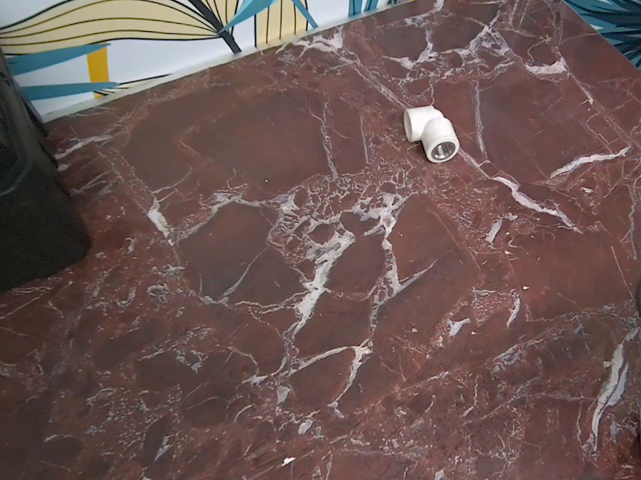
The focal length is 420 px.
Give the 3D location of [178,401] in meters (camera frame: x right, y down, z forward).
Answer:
(-0.110, 0.124, 0.370)

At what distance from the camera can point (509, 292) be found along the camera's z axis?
1.295ft

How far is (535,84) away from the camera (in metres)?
0.53

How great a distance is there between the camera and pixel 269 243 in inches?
17.14

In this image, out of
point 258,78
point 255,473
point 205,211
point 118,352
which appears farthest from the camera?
point 258,78

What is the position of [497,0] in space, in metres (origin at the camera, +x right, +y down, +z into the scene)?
(0.272, -0.344, 0.616)

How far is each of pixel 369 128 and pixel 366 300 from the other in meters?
0.20

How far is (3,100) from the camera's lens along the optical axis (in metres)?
0.37

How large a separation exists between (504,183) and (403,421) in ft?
0.90

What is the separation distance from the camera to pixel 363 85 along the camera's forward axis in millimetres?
536

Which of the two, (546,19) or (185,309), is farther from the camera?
(546,19)

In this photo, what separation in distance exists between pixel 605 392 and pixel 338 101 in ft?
1.37

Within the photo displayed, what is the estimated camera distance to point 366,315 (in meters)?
0.39

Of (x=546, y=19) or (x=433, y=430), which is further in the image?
(x=546, y=19)

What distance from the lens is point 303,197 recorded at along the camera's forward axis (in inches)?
18.08

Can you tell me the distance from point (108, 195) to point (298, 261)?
197 mm

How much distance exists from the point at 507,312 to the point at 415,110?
231 mm

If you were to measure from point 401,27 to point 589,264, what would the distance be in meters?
0.39

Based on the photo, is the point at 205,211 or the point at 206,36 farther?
the point at 206,36

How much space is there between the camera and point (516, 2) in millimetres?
614

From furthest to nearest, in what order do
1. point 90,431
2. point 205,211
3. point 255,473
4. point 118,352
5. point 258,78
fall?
point 258,78
point 205,211
point 118,352
point 90,431
point 255,473

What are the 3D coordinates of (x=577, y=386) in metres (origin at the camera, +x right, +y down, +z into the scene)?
(0.238, 0.128, 0.346)

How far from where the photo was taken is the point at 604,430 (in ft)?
1.07
